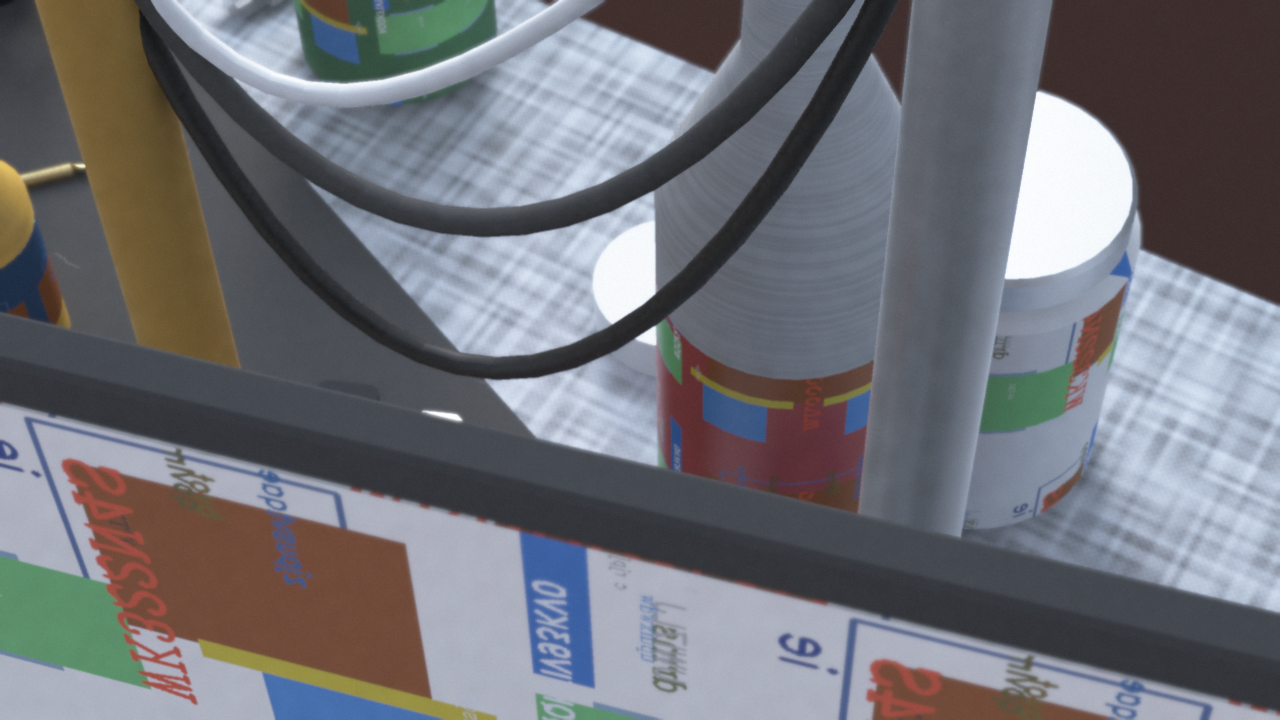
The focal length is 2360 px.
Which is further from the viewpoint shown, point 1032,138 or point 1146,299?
point 1146,299

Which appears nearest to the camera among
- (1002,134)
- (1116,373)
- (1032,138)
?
(1002,134)

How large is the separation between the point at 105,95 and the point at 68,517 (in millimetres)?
232

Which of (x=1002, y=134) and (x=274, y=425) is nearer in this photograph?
(x=274, y=425)

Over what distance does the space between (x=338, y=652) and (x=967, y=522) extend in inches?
18.80

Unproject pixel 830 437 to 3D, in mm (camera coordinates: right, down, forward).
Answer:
(54, 22, 664)

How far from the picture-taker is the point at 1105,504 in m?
0.794

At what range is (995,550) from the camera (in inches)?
10.75

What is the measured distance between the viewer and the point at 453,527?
0.952 feet

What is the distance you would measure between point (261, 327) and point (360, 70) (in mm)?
112

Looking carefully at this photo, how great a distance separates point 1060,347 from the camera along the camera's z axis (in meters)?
0.709

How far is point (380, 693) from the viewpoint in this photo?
331 millimetres

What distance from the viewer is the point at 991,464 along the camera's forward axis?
0.752 metres

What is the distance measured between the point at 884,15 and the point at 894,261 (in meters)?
0.065

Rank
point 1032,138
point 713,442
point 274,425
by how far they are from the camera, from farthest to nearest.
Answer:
point 1032,138 > point 713,442 > point 274,425

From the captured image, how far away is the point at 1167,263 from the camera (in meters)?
0.857

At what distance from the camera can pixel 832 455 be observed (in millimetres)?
671

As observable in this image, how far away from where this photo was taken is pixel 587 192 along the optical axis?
0.523 metres

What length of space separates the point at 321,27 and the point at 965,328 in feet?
1.438

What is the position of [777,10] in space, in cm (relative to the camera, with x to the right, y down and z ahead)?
(3.3, -8.4, 56.5)

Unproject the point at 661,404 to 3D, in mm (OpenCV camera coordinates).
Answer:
(6, 13, 696)

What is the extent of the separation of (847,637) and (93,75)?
29.9cm
